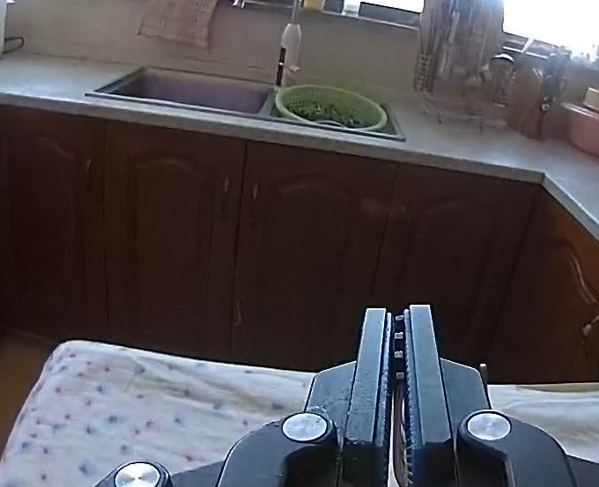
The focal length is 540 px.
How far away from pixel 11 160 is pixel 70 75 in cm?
33.2

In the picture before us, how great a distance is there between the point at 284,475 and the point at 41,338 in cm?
165.8

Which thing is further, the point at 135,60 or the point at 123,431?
the point at 135,60

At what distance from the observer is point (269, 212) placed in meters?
1.298

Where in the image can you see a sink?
(193, 91)

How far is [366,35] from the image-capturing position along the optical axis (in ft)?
5.271

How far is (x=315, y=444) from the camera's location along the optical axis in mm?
78

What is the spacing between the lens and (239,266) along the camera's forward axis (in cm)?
136.4

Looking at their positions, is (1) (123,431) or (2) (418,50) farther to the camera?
(2) (418,50)

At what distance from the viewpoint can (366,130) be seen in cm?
132.7

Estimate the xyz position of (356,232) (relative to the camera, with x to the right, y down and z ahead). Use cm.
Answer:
(13.7, -2.5, 131.2)

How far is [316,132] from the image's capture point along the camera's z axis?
1.236 m

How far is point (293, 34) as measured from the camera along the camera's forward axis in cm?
150.1

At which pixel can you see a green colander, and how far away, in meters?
(334, 108), 1.420 meters

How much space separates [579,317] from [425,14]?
991mm

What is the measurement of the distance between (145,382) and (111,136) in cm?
86.9

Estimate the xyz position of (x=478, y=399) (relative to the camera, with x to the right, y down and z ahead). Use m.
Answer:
(0.030, 0.028, 0.089)

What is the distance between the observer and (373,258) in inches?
52.70

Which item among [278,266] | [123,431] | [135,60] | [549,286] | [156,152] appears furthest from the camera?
[135,60]
